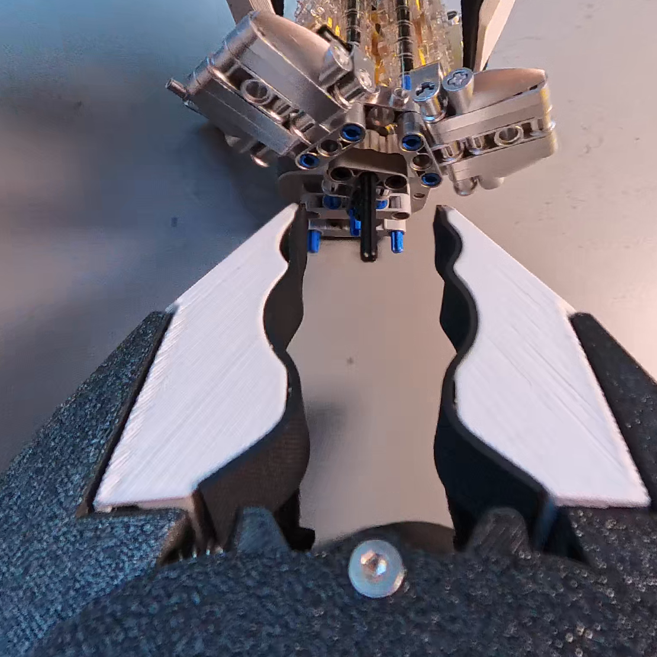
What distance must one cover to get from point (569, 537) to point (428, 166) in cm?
9.9

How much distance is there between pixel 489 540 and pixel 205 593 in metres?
0.03

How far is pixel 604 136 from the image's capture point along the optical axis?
193 millimetres

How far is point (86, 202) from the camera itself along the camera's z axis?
0.20 meters

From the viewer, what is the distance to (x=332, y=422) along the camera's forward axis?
17.6 centimetres

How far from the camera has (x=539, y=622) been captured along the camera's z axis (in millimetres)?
50

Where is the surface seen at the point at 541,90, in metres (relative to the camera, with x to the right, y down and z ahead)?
(0.053, -0.058, 0.105)

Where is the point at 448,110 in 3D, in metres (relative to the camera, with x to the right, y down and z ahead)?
(0.033, -0.059, 0.119)

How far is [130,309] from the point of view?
18.8 cm

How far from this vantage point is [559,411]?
7.3 centimetres

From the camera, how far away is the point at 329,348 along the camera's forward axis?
0.595 feet

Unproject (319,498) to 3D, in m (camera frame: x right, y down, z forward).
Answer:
(-0.001, 0.056, 0.172)

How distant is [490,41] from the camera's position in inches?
5.38

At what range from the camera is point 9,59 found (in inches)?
8.33
